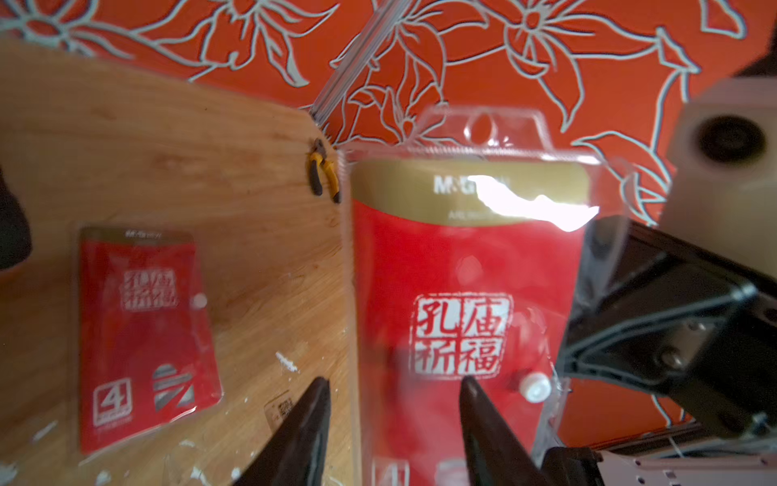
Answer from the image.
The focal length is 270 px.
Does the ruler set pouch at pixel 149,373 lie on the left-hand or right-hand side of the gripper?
Going by the photo, left.
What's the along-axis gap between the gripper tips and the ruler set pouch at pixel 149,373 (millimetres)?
Still 75 mm.
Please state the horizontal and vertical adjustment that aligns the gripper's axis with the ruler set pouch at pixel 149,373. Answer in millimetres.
The gripper should go 181 mm to the left and 89 mm down.
